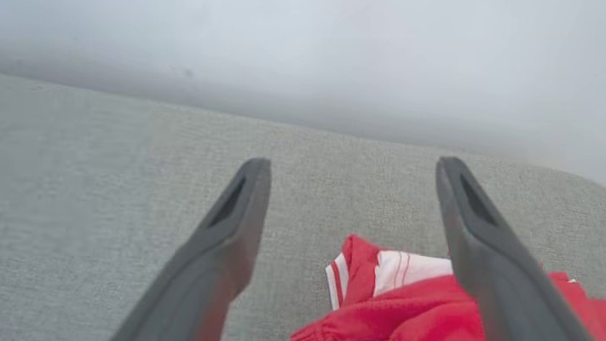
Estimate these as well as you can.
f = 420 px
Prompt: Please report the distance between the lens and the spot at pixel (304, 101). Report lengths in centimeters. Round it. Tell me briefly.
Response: Close to 47 cm.

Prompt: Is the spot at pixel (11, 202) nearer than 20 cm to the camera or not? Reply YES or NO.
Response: NO

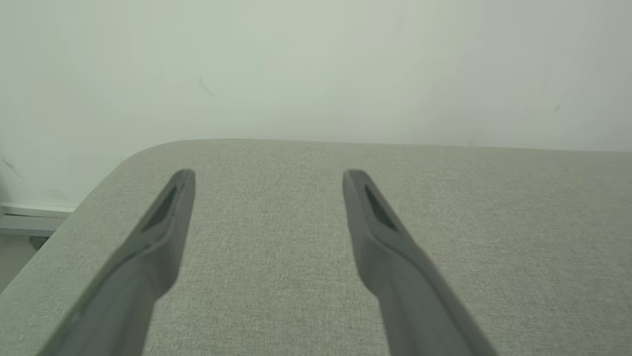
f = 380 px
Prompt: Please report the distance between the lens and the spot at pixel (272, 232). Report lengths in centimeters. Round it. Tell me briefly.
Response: Close to 32 cm.

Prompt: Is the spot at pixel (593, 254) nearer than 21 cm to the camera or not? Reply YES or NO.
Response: NO

